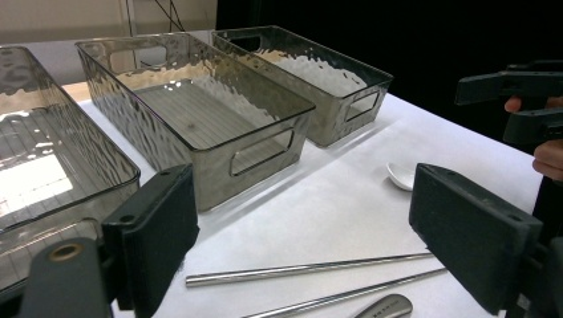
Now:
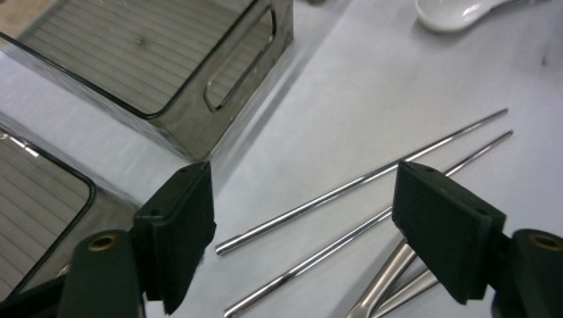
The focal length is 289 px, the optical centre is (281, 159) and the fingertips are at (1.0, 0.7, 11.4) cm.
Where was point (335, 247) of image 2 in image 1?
[289, 311]
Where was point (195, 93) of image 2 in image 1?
[228, 153]
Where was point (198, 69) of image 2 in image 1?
[237, 138]
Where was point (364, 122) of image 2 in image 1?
[336, 227]
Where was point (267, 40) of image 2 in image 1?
[282, 149]
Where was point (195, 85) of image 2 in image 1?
[231, 148]
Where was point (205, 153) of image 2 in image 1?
[207, 206]
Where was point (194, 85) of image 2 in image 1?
[230, 147]
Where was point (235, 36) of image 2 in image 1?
[266, 133]
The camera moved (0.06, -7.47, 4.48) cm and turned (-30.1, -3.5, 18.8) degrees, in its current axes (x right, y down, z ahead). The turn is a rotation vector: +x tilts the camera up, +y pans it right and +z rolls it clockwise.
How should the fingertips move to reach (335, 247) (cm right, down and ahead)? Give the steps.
In image 1: (289, 311)
Lens distortion: small
With the camera's turn undone = (289, 311) rotated by (30.1, 3.5, -18.8) degrees = (325, 138)
Parallax in y = 138 - 247 = -109 px
Pixels from centre = 138 - 159 = -21 px
Depth = (focal length * move down - pixels from centre * move ahead) / parallax = (289 * (-7.47) - (-21) * 4.48) / (-109) = (-2158.83 - (-94.08)) / (-109) = -2064.75 / (-109) = 18.9 cm
Right of the camera = (x - centre x) * depth / focal length = (335 - 281) * 18.9 / 289 = 3.5 cm
Down from the camera = (y - centre y) * depth / focal length = (247 - 159) * 18.9 / 289 = 5.8 cm
Offset = (right, down, depth) - fingertips = (3.5, 5.8, 18.9) - (1.0, 0.7, 11.4) = (2.5, 5.1, 7.5) cm
Between the fingers? no
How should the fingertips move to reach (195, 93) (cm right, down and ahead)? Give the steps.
In image 1: (228, 153)
Lens distortion: small
With the camera's turn undone = (228, 153) rotated by (30.1, 3.5, -18.8) degrees = (213, 6)
Parallax in y = 6 - 93 = -87 px
Pixels from centre = 6 - 159 = -153 px
Depth = (focal length * move down - pixels from centre * move ahead) / parallax = (289 * (-7.47) - (-153) * 4.48) / (-87) = (-2158.83 - (-685.44)) / (-87) = -1473.39 / (-87) = 16.9 cm
Right of the camera = (x - centre x) * depth / focal length = (195 - 281) * 16.9 / 289 = -5.0 cm
Down from the camera = (y - centre y) * depth / focal length = (93 - 159) * 16.9 / 289 = -3.9 cm
Offset = (right, down, depth) - fingertips = (-5.0, -3.9, 16.9) - (1.0, 0.7, 11.4) = (-6.0, -4.6, 5.5) cm
Between the fingers? no
